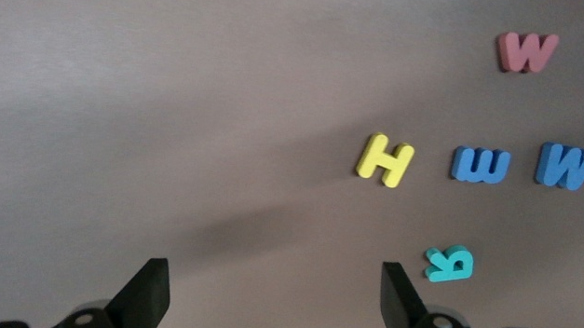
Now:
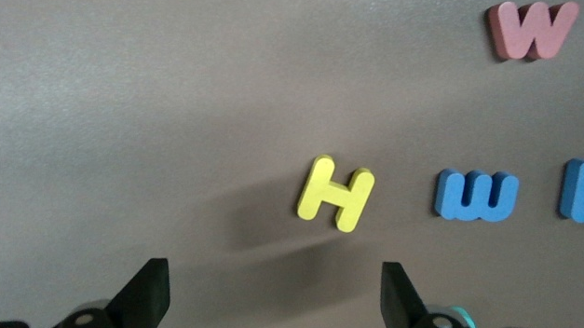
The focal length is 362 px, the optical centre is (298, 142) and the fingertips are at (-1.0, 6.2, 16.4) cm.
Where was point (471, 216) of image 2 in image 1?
[477, 179]
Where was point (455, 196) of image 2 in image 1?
[467, 164]
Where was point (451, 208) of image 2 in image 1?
[463, 173]
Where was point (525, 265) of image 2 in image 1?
[510, 216]
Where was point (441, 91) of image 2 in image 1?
[459, 90]
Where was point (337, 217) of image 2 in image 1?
[385, 176]
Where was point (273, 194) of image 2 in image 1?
[335, 155]
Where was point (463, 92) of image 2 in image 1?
[476, 91]
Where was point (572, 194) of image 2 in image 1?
[544, 166]
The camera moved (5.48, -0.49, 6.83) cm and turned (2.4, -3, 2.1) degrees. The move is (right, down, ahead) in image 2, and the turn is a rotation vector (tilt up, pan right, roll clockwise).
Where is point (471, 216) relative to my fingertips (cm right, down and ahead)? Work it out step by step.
Match in image 1: (477, 179)
Lens distortion: small
With the camera's turn undone = (477, 179) rotated by (-2.4, 3, -2.1) degrees = (504, 188)
Shift in x = 504 - 471 = 33 px
Pixels from centre = 504 - 298 = 206 px
Depth = (focal length * move right - pixels from centre * move ahead) / shift = (362 * 5.48 - 206 * 6.83) / 33 = (1983.76 - 1406.98) / 33 = 576.78 / 33 = 17.5 cm
Right of the camera = (x - centre x) * depth / focal length = (471 - 298) * 17.5 / 362 = 8.4 cm
Down from the camera = (y - centre y) * depth / focal length = (216 - 142) * 17.5 / 362 = 3.6 cm
From the fingertips = (right, down, depth) - fingertips = (8.4, 3.6, 17.5) - (-1.0, 6.2, 16.4) = (9.4, -2.6, 1.1) cm
Would the fingertips close on that exact spot? no
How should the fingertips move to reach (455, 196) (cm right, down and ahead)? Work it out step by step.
Match in image 1: (467, 164)
Lens distortion: small
With the camera's turn undone = (467, 164) rotated by (-2.4, 3, -2.1) degrees = (492, 173)
Shift in x = 492 - 455 = 37 px
Pixels from centre = 492 - 298 = 194 px
Depth = (focal length * move right - pixels from centre * move ahead) / shift = (362 * 5.48 - 194 * 6.83) / 37 = (1983.76 - 1325.02) / 37 = 658.74 / 37 = 17.8 cm
Right of the camera = (x - centre x) * depth / focal length = (455 - 298) * 17.8 / 362 = 7.7 cm
Down from the camera = (y - centre y) * depth / focal length = (196 - 142) * 17.8 / 362 = 2.7 cm
From the fingertips = (right, down, depth) - fingertips = (7.7, 2.7, 17.8) - (-1.0, 6.2, 16.4) = (8.7, -3.5, 1.4) cm
Would the fingertips close on that exact spot? no
